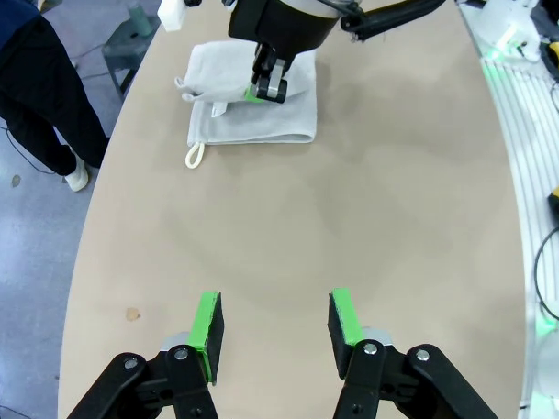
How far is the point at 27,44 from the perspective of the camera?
0.64 m

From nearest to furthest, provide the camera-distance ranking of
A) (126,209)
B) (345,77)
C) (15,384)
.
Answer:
(126,209)
(345,77)
(15,384)

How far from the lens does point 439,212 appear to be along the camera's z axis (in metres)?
0.39

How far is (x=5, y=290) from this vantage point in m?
1.25

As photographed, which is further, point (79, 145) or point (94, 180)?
point (94, 180)

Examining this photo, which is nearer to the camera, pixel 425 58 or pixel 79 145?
pixel 425 58

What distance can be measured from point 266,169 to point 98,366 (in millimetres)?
329

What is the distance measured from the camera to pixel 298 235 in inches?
15.22

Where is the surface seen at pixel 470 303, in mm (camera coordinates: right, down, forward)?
(232, 113, 346)

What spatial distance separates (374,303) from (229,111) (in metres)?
0.32

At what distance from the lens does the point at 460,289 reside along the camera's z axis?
0.35 m

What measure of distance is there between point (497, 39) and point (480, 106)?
0.42m

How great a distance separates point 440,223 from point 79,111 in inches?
44.37

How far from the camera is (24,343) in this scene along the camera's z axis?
3.810ft

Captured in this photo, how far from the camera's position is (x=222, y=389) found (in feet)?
1.07

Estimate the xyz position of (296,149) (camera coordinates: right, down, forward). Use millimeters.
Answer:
(21, -77, 427)

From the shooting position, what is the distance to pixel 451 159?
41.7 centimetres

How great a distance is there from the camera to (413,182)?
1.331ft

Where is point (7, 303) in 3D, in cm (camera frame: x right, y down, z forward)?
(-137.3, 46.2, 123.1)

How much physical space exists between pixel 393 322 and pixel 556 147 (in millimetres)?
641

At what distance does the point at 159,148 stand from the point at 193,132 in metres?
0.05

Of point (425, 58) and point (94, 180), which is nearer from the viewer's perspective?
point (425, 58)

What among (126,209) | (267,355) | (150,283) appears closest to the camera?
(267,355)
